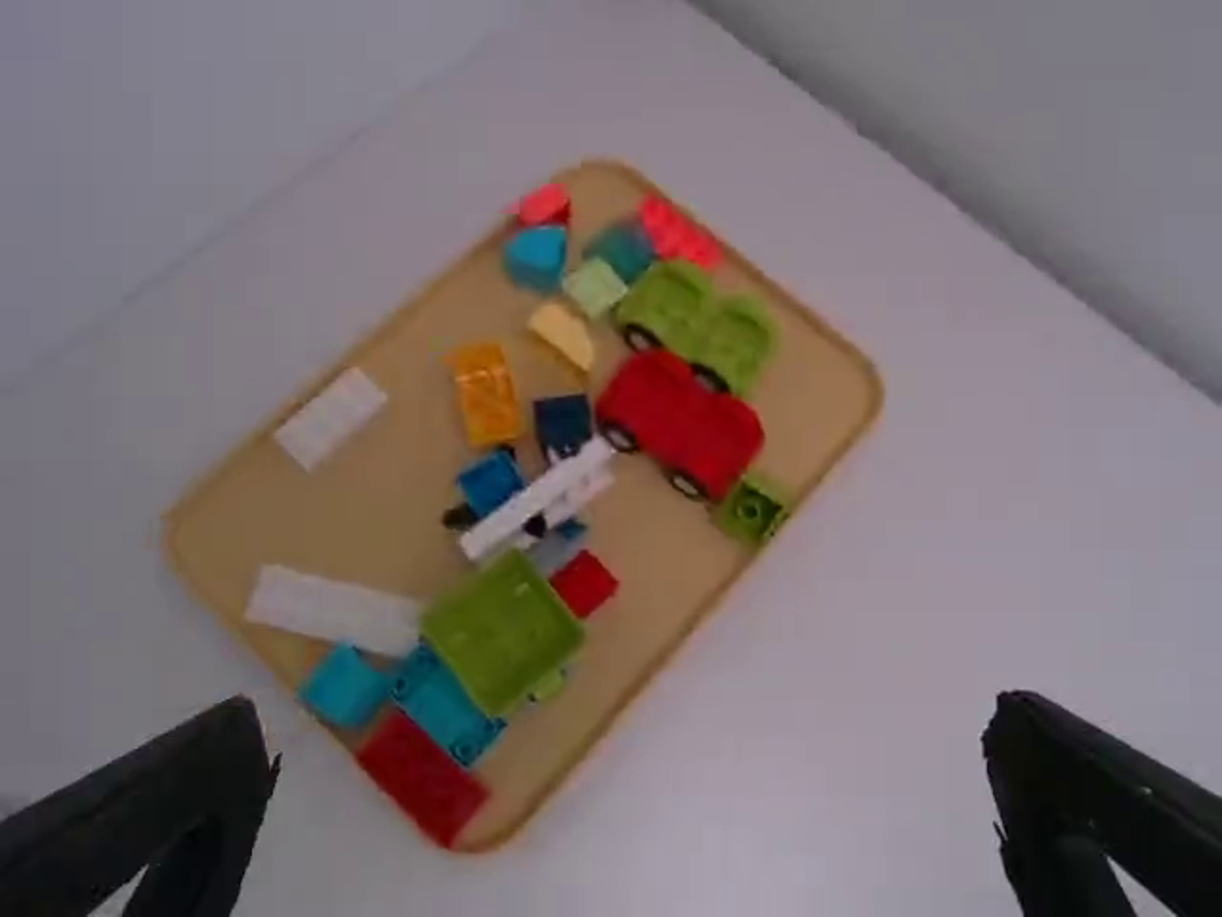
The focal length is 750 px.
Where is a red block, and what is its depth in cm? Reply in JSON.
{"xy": [422, 774], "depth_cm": 37.3}
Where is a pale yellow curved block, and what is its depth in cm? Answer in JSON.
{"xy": [564, 335], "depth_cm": 44.5}
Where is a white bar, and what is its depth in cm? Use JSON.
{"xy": [539, 497], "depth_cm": 40.2}
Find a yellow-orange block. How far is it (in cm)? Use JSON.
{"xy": [487, 396], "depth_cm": 43.7}
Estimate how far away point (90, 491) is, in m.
0.430
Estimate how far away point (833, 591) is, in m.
0.441
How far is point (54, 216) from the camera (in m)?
0.400
